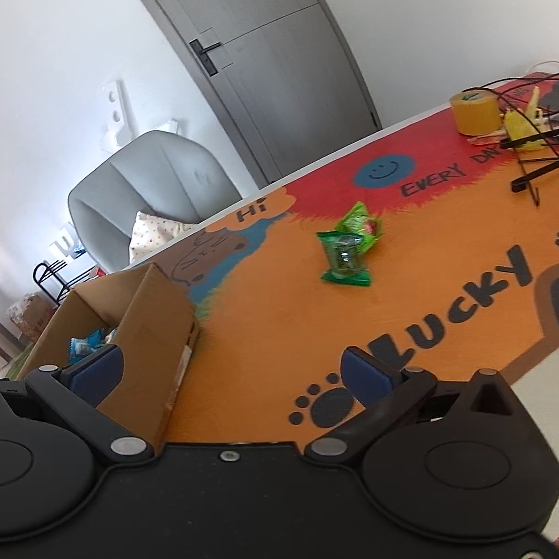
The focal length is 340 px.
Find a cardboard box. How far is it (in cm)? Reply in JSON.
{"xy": [140, 302], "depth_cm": 31.0}
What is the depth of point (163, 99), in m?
1.734
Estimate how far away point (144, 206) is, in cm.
100.1
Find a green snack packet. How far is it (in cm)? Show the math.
Location: (340, 246)
Endpoints: (340, 231), (346, 283)
Span in pixels = sqrt((346 - 340)**2 + (283 - 231)**2) = 52 px
Real span ~ 5.1 cm
Depth = focal length * real span / span in pixels = 340 * 5.1 / 52 = 33.3 cm
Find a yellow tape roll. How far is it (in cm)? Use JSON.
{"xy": [475, 110], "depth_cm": 35.2}
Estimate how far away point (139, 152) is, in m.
0.988
